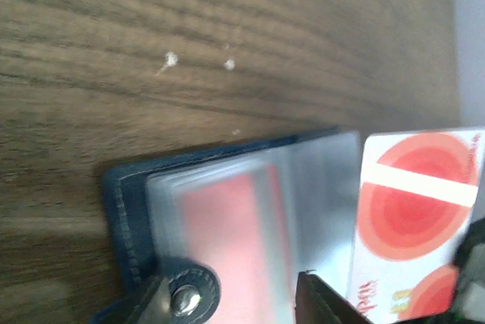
distance gripper fingertips→the navy-blue folding card holder near 127,215?
Answer: roughly 4.0 cm
distance gripper fingertips→the red-and-white plastic credit card near 413,224?
Answer: roughly 8.2 cm
